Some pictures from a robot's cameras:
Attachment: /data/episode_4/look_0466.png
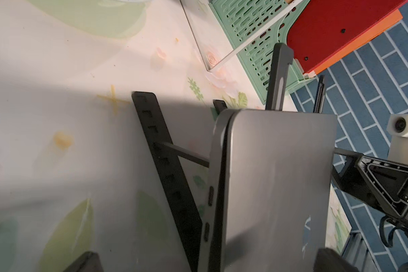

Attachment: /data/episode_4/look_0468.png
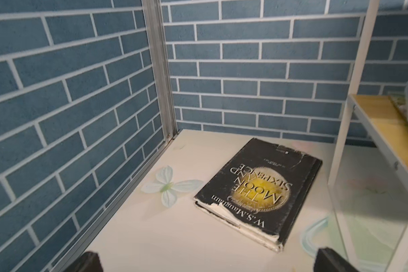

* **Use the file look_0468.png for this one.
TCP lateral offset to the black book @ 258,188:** 8.8 cm to the right.
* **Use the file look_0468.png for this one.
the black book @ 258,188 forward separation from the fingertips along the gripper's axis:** 23.8 cm.
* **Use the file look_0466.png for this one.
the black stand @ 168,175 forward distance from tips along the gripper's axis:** 11.3 cm.
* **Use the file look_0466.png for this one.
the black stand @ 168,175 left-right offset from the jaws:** 3.8 cm to the left.
